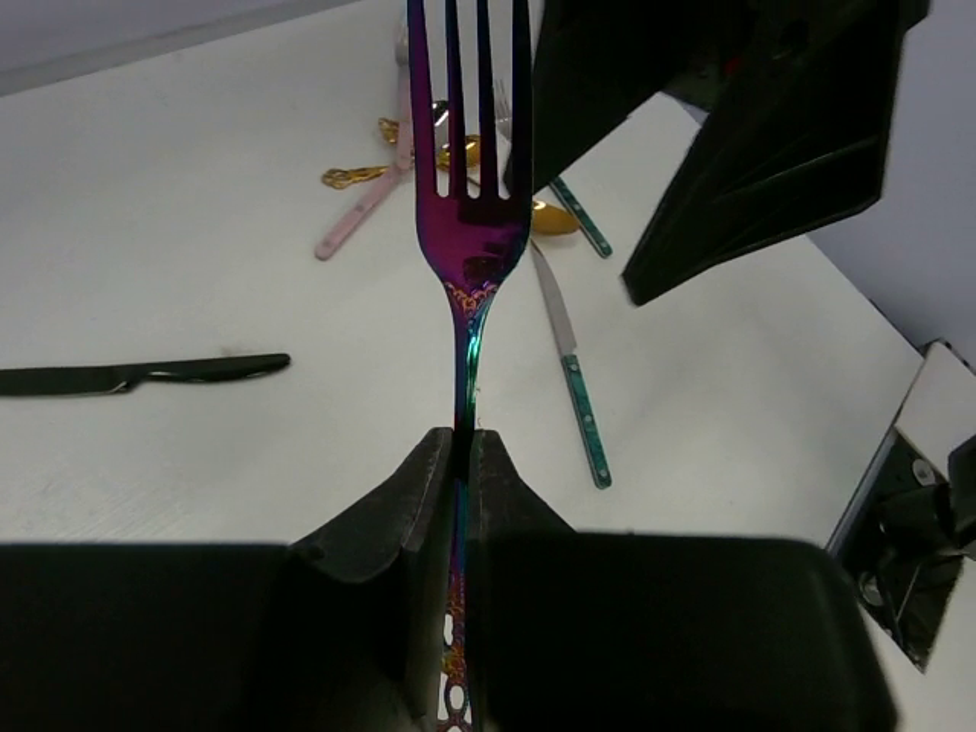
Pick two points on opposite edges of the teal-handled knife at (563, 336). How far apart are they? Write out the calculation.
Actual size ≈ 22.0 cm
Edges: (540, 251), (605, 486)
Size in the image = √((605 − 540)² + (486 − 251)²) = 244 px
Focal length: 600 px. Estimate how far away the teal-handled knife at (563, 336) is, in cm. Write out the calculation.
Distance from the camera = focal length × actual size ÷ size in the image = 600 × 22.0 ÷ 244 = 54.1 cm
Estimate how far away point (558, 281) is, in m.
0.545
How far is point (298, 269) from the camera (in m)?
0.456
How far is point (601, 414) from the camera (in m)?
0.503
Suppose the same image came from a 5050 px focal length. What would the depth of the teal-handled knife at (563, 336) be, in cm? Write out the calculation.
Distance from the camera = focal length × actual size ÷ size in the image = 5050 × 22.0 ÷ 244 = 455.3 cm
